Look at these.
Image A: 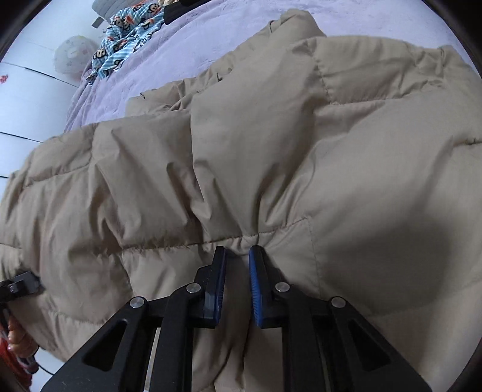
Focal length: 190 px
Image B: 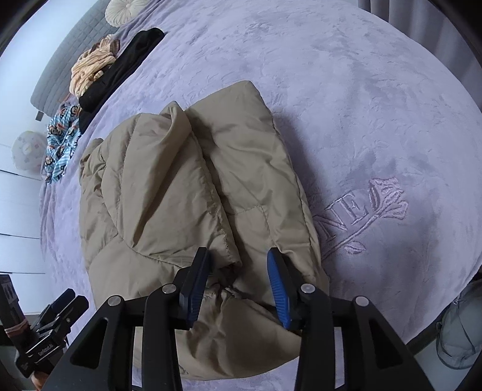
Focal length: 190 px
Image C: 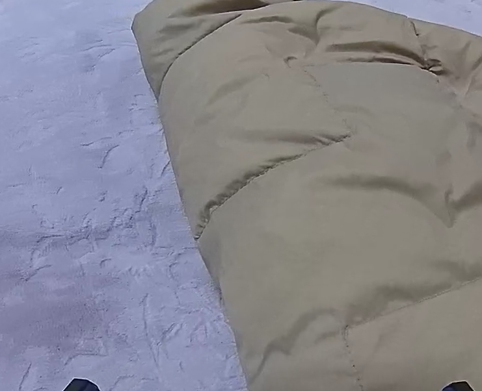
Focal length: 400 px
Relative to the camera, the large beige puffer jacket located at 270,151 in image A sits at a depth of 95 mm.
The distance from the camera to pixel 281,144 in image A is 92 mm.
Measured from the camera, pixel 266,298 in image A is 73 mm away.
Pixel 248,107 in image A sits 98 mm from the camera.
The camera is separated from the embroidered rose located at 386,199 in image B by 139 mm.
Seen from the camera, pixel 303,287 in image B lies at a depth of 74 mm.
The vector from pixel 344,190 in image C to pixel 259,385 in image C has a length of 76 mm.
